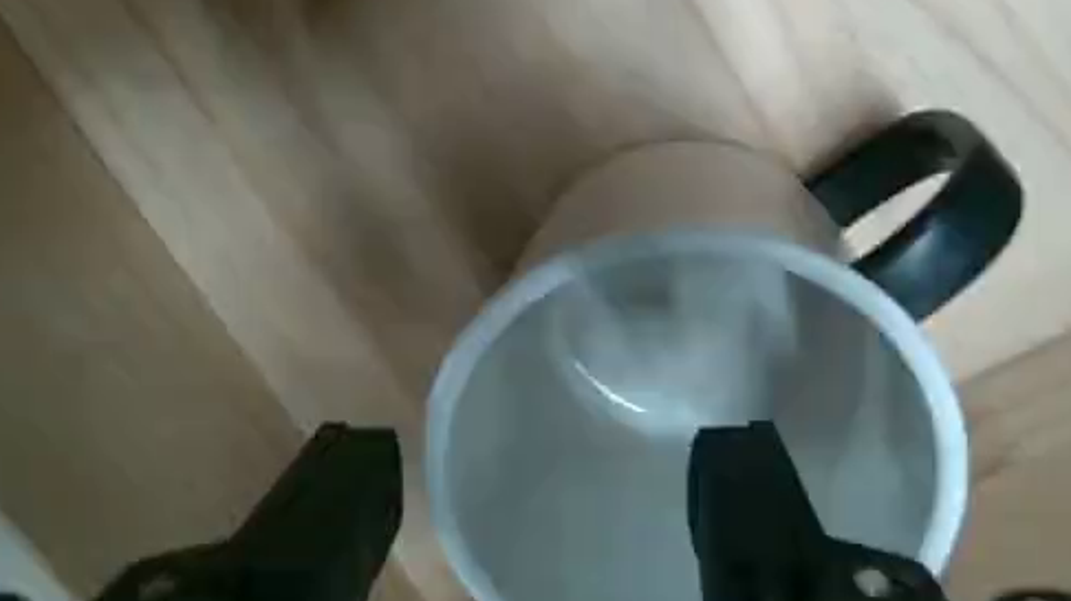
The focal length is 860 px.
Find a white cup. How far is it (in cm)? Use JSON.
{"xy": [688, 293], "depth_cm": 21.9}
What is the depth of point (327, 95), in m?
0.23
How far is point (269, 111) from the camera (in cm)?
22.7
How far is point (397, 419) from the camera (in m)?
0.25
